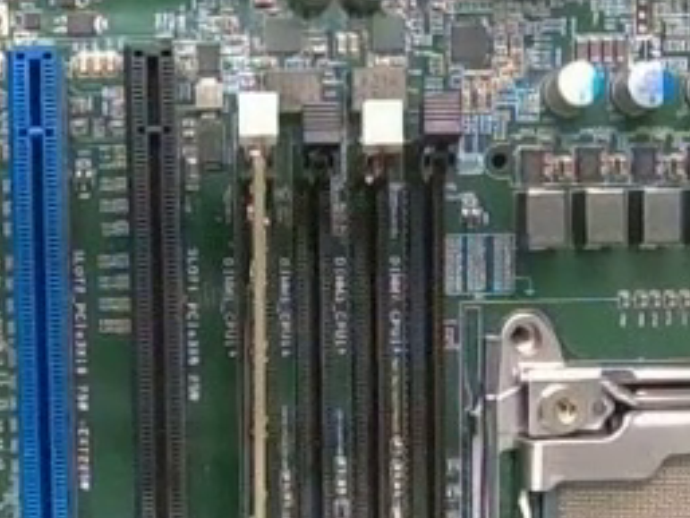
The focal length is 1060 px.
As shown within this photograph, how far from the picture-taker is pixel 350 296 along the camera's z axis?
0.642ft

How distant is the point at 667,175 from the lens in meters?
0.203

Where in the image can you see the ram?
(264,411)

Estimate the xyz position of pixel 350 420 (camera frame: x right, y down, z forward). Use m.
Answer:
(0.001, 0.030, 0.196)

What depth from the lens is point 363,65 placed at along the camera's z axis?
0.644 feet

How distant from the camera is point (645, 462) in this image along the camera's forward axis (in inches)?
7.83

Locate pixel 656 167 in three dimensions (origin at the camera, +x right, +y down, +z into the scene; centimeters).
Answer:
(5.6, -1.7, 20.3)

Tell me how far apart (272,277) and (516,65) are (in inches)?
2.33

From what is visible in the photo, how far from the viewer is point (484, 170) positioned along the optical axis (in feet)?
0.656

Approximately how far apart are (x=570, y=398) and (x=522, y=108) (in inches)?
2.10

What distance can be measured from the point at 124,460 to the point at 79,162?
0.056 meters

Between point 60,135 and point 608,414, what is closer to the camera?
point 60,135

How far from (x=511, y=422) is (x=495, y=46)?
0.226 feet

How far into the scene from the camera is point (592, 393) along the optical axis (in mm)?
198

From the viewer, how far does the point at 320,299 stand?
19.5 cm

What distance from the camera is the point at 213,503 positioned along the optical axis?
194 mm
